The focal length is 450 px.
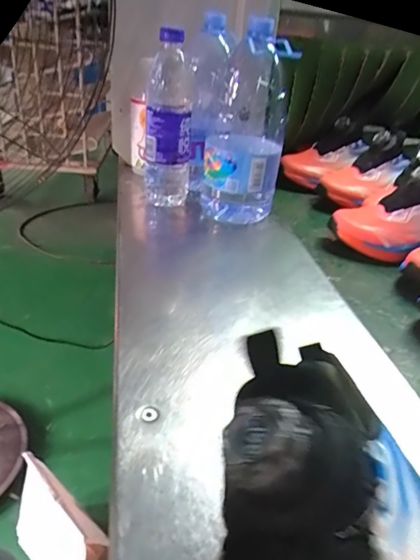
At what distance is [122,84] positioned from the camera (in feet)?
2.301

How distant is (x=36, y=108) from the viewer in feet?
6.845

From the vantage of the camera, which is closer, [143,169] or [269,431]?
[269,431]

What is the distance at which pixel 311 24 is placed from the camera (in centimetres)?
72.3

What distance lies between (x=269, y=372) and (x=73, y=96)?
2.237m

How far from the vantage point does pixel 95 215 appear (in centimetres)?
205.3

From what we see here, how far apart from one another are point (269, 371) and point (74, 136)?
2220mm

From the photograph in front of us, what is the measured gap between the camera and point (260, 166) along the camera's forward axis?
56.9 centimetres

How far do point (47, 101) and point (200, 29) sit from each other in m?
1.741

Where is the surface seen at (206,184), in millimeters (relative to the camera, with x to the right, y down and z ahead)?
(-5, -128, 601)

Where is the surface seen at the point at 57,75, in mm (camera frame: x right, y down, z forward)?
(-707, -947, 2069)

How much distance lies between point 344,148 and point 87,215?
1.482 metres

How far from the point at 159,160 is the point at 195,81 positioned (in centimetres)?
13.2

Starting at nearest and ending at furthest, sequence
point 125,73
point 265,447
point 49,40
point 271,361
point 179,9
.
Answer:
point 265,447 → point 271,361 → point 179,9 → point 125,73 → point 49,40

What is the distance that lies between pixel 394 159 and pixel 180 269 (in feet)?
1.382

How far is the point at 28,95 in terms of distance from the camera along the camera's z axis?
81.87 inches

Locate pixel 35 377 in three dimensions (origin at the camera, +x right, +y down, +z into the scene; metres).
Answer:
(-0.525, 0.294, 1.346)

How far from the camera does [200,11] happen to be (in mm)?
586

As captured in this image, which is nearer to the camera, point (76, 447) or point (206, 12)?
point (206, 12)

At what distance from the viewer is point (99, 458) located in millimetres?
1098

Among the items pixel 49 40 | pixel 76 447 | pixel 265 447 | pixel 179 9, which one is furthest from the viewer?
pixel 49 40

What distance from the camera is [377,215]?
626 millimetres

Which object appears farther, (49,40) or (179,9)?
(49,40)
